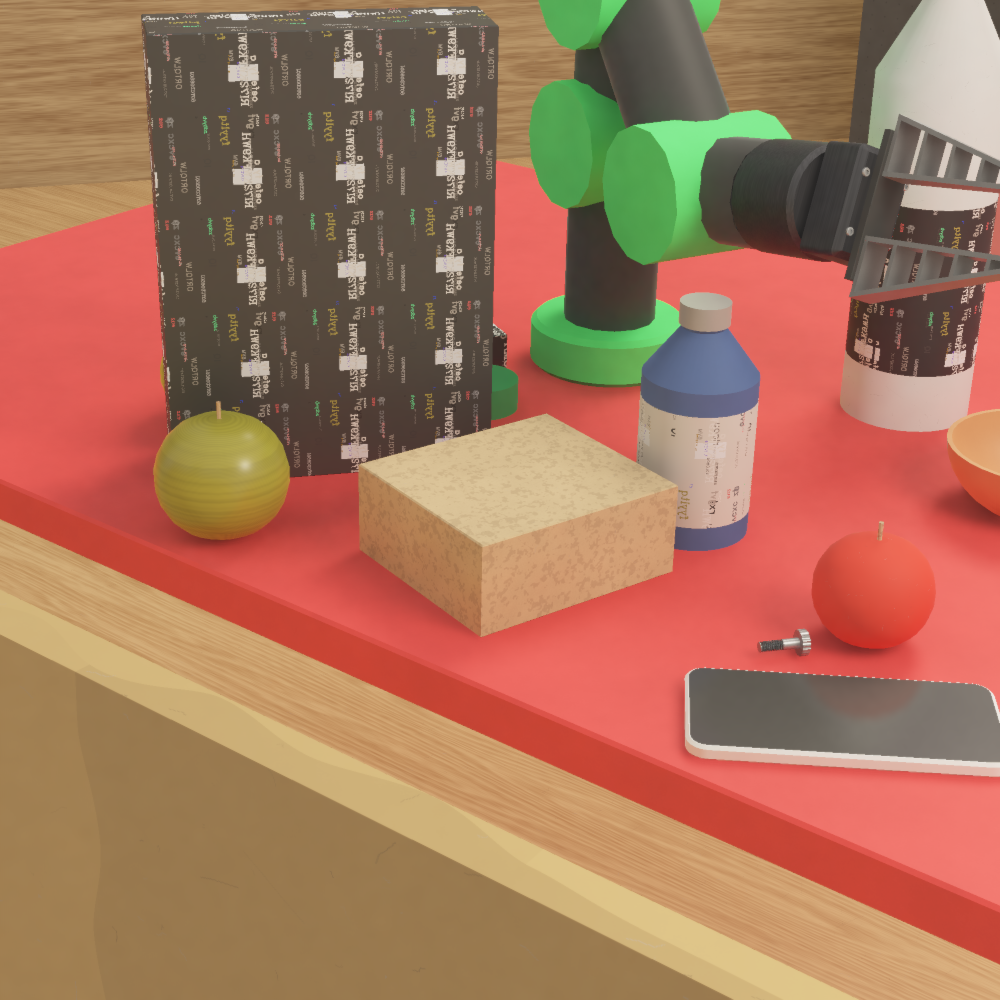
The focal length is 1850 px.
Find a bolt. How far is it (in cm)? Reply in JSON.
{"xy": [794, 643], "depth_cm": 97.6}
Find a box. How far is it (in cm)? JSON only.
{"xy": [516, 521], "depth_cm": 99.3}
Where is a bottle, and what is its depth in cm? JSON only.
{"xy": [702, 423], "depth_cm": 105.2}
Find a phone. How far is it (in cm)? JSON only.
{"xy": [842, 722], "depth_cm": 90.8}
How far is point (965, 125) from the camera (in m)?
1.162
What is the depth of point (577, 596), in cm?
102.4
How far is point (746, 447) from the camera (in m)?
1.073
